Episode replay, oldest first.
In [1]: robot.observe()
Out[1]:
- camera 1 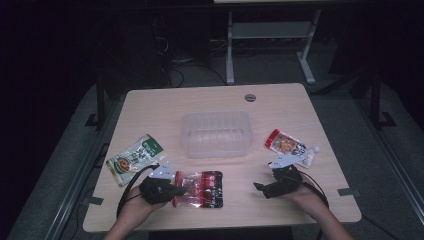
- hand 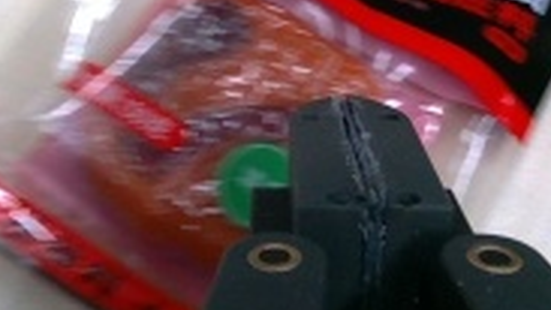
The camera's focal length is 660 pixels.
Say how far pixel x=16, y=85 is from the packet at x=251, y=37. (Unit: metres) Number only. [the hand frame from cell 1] 0.057
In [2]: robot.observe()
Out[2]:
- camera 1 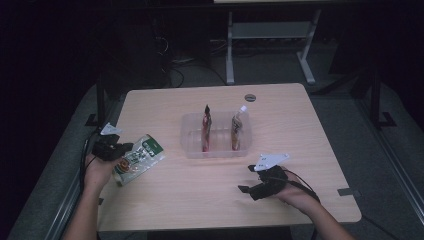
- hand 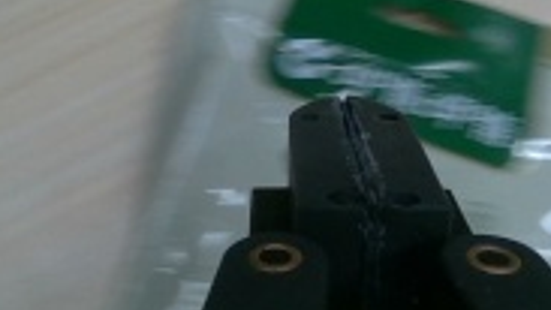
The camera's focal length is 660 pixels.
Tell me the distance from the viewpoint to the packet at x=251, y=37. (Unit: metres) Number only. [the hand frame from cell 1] 0.146
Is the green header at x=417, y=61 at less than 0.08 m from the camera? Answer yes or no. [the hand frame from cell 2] no
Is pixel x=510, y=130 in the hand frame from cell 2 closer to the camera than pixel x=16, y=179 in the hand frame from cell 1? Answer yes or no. no
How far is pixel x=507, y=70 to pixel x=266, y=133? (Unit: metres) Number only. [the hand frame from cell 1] 0.064
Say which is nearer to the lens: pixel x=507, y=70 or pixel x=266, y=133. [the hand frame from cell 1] pixel x=266, y=133
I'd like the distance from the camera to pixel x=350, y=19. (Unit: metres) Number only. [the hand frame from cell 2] 0.181
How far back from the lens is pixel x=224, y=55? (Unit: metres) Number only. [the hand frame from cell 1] 0.144
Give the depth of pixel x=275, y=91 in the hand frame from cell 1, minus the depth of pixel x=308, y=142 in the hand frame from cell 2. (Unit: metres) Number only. 0.035
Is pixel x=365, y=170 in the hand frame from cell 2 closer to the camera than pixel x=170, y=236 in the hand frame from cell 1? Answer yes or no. yes
